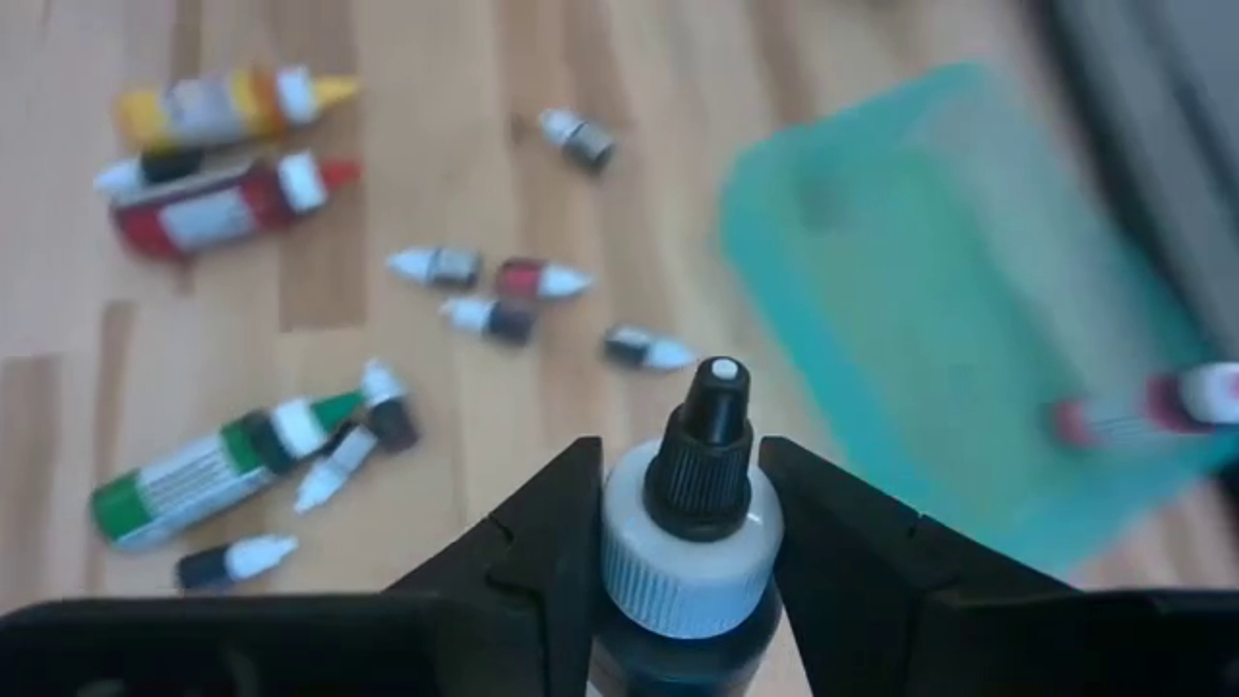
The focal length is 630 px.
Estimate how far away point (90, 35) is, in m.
0.374
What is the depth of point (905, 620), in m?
0.060
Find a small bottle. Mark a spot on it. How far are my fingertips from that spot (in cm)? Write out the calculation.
Where the fingertips would meet: pixel (682, 459), depth ≈ 10.9 cm
Small bottle: pixel (179, 219), depth ≈ 31.6 cm
Ahead = object depth − fingertip depth = 31.6 − 10.9 = 20.7 cm
Right of the fingertips ≈ -23.5 cm
Down from the fingertips ≈ -8.6 cm
Distance = √(ahead² + right² + down²) = √(20.7² + (-23.5)² + (-8.6)²) = 32.5 cm
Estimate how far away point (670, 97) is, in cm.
41.5
